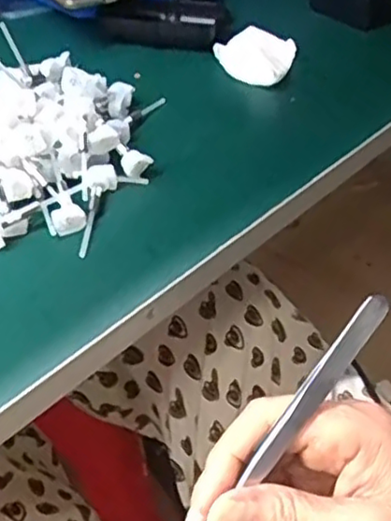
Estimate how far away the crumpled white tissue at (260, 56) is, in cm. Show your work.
Edges: (214, 43), (289, 70)
True span ≈ 6.4 cm
Apparent span = sqrt((289 - 214)^2 + (70 - 43)^2) = 80 px
Focal length ≈ 660 px
Distance from the camera = focal length * true span / apparent span = 660 * 6.4 / 80 = 52.8 cm
